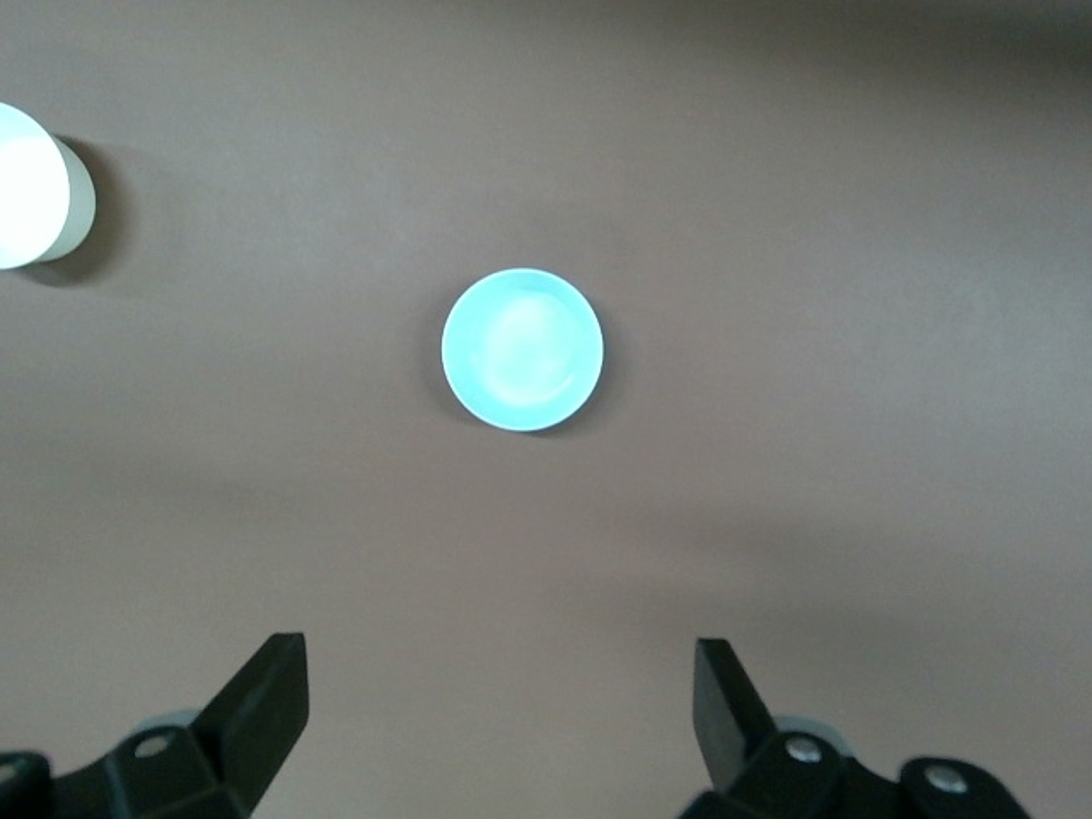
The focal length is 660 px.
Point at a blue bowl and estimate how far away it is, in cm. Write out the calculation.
Location: (521, 350)
Edges: (465, 292), (579, 406)
Size in pixels = √((579 - 465)² + (406 - 292)²) = 161 px
True size ≈ 12.4 cm
Depth = focal length × true size / size in pixels = 660 × 12.4 / 161 = 50.8 cm
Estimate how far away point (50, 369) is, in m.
0.546
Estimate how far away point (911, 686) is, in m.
0.556
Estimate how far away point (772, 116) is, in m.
0.510
